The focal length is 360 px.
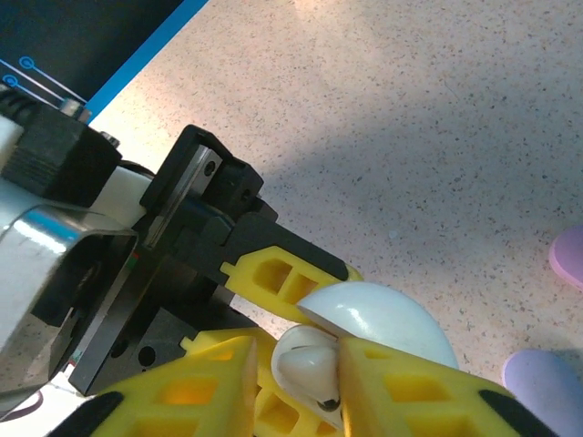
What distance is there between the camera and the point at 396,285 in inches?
11.70

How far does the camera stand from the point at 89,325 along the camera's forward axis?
113 mm

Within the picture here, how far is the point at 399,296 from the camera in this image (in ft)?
0.30

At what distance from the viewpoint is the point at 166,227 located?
0.12 metres

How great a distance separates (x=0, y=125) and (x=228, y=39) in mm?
480

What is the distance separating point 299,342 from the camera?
0.10 meters

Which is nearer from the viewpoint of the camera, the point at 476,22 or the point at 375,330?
the point at 375,330

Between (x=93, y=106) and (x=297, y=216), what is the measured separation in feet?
1.46

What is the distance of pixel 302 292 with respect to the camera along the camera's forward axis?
4.55 inches

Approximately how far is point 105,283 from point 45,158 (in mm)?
58

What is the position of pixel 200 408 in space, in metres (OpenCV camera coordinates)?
(-0.015, 0.031, 0.059)

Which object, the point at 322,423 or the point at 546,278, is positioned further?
the point at 546,278

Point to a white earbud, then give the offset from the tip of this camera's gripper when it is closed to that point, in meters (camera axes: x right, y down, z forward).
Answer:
(308,366), offset (0.002, 0.001, -0.005)

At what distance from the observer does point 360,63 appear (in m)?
0.38

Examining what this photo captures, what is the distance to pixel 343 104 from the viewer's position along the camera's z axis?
1.228 feet

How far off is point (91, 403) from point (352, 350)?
5.2 centimetres

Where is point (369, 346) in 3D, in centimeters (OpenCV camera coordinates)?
(1.8, 2.9, 8.2)

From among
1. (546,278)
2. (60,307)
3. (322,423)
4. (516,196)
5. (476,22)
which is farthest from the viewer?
(476,22)
